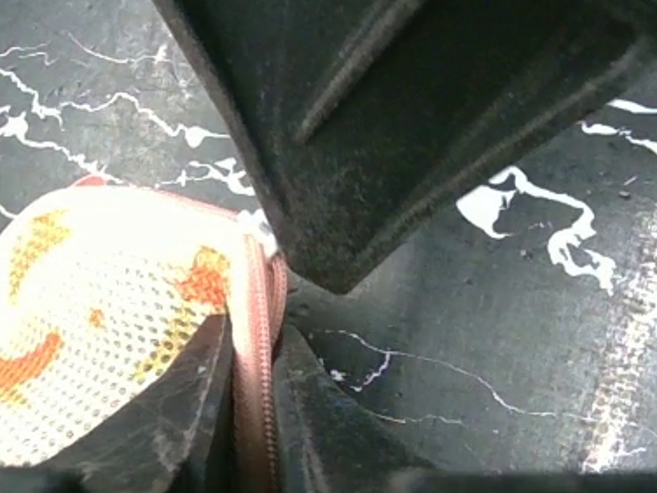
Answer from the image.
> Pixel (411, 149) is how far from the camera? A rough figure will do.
11 centimeters
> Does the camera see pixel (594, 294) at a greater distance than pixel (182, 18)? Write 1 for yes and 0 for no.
1
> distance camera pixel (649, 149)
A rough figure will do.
23 centimeters
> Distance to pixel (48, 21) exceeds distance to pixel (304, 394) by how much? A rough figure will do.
17 centimeters
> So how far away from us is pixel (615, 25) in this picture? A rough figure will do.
8 centimeters
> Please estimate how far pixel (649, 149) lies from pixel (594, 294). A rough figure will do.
5 centimeters
